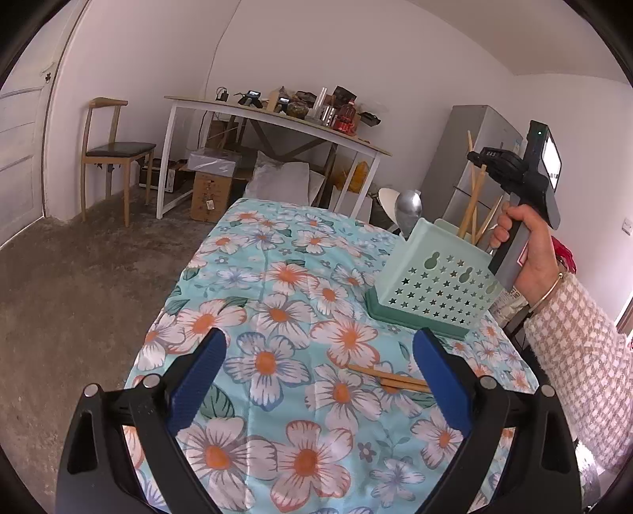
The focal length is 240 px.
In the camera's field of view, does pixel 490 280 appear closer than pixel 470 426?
No

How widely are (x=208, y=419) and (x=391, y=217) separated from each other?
0.28 meters

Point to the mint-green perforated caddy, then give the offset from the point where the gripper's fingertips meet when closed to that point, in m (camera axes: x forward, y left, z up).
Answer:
[439, 285], offset (0.143, -0.152, 0.012)

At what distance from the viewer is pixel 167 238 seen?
1.08 meters

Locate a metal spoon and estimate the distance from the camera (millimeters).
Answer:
(407, 209), 259 millimeters

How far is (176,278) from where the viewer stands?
2.944ft

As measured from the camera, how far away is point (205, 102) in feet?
2.91

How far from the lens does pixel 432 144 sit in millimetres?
2060

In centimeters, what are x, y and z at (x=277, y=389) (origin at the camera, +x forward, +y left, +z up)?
(16.1, 2.8, -9.0)

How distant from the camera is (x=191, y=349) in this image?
164mm

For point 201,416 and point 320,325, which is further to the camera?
point 320,325

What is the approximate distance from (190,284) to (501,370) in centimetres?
44.5

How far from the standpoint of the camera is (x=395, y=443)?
149mm

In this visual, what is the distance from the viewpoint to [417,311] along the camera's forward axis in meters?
0.30

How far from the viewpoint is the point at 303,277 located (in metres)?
0.29

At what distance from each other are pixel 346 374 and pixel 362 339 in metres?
0.05

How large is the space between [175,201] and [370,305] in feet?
4.99

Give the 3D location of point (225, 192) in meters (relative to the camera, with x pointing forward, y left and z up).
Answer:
(1.293, 0.527, 0.426)

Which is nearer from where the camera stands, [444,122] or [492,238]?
[492,238]
